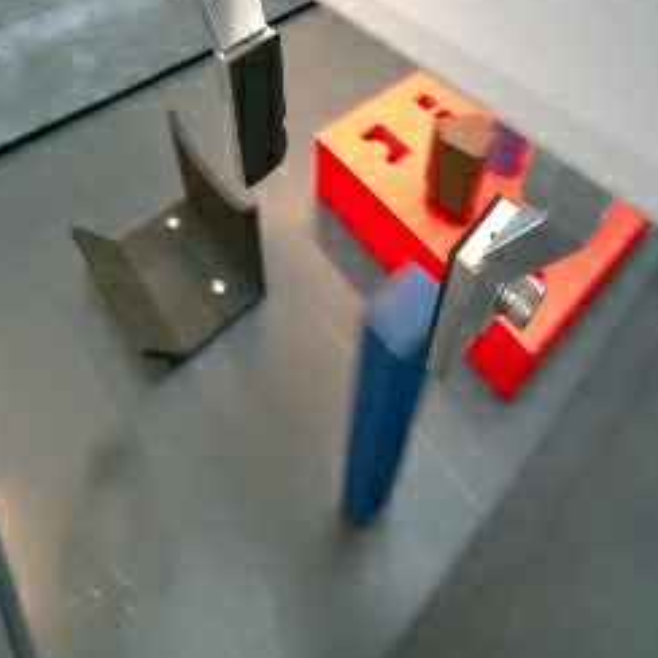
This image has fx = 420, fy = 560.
For the surface at (87, 521) and the surface at (632, 508), which is farther from the camera? Answer: the surface at (87, 521)
Camera distance of the surface at (300, 570)? Round it. Don't use digits. Answer: twenty-six centimetres
How far back from the lens is the surface at (330, 106)? Round it. Don't use digits. Answer: forty-eight centimetres
So how far away from us is the surface at (133, 373) in this picture? Round it. Don't use digits. Answer: thirty-two centimetres
Compute the depth of the surface at (265, 6) in camera coordinates. Round it. Don't use digits. Answer: fifty-six centimetres
